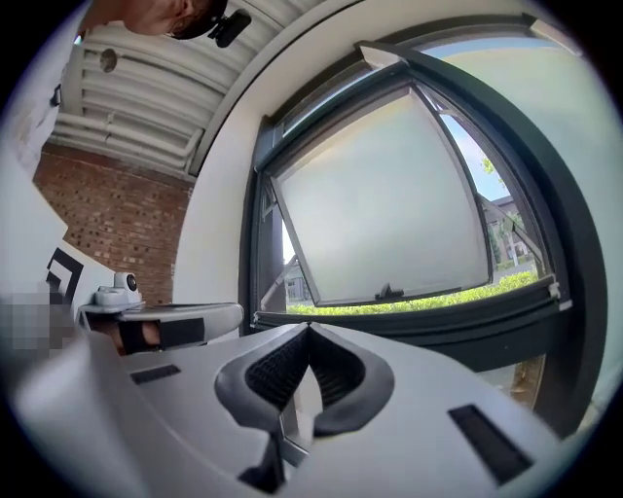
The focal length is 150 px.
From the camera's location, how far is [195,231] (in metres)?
0.476

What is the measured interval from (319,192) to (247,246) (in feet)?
1.356

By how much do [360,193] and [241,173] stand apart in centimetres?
63.0

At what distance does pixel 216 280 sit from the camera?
1.652 feet

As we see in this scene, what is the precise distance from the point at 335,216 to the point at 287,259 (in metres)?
0.322

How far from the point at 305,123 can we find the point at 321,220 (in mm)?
442

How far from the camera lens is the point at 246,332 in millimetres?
501

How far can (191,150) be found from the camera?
1.061m

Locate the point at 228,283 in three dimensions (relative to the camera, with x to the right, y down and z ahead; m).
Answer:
(-0.332, 0.134, 0.538)

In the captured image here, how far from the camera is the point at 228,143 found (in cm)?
66.5

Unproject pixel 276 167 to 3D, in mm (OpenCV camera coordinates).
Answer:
(-180, -433, 703)

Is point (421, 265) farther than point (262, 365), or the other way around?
point (421, 265)

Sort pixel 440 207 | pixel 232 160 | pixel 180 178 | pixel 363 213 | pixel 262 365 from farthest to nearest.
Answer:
pixel 180 178, pixel 232 160, pixel 363 213, pixel 440 207, pixel 262 365

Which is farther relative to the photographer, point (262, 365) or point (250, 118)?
point (250, 118)

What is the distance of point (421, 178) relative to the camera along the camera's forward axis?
0.426 m

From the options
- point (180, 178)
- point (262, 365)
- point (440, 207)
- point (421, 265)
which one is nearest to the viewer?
point (262, 365)

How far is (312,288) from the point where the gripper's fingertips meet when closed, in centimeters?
67.8

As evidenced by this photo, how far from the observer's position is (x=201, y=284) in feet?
1.493

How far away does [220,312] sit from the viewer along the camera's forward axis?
0.109 metres

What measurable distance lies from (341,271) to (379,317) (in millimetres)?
426

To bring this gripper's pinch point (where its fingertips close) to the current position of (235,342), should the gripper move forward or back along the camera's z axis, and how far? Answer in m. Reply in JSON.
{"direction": "back", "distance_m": 0.033}

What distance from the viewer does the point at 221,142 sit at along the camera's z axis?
0.630m

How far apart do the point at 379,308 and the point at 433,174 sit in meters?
0.576

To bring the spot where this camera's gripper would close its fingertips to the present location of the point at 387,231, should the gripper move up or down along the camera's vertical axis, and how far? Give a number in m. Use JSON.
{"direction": "up", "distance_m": 0.124}

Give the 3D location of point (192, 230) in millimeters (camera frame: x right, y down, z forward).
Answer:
(-451, -77, 468)

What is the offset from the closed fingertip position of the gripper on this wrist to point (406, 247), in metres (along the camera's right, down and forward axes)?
(0.368, -0.063, 0.395)

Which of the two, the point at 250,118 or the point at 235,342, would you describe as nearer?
the point at 235,342
